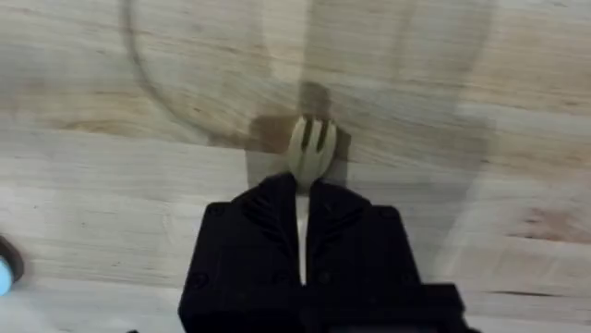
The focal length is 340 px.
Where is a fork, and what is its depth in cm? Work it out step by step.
Pixel: (309, 147)
Edge pixels: (288, 146), (332, 158)
Span in pixels = √((332 − 288)² + (158 − 146)²) = 46 px
Physical span ≈ 2.8 cm
Distance from the camera = focal length × physical span ÷ span in pixels = 340 × 2.8 ÷ 46 = 20.7 cm
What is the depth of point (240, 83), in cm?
17.3
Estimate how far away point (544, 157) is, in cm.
19.5
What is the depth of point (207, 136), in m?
0.191
